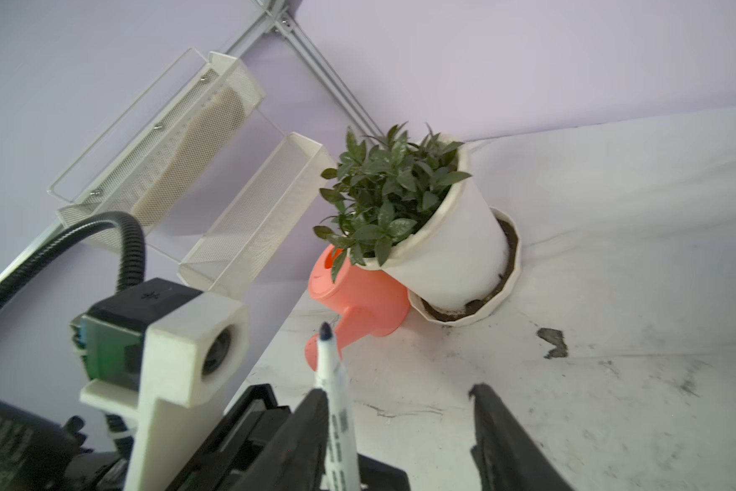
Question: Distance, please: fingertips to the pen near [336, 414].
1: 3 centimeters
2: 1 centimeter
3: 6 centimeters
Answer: 1

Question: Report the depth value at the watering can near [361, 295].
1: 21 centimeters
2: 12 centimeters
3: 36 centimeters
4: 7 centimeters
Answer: 3

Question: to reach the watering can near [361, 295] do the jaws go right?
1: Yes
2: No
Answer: 2

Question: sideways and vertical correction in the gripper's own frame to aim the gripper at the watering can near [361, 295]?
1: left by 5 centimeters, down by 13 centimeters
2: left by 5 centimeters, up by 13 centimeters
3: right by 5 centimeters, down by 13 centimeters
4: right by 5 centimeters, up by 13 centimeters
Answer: 1

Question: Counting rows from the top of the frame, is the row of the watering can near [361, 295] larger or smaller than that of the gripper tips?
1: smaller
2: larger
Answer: 1

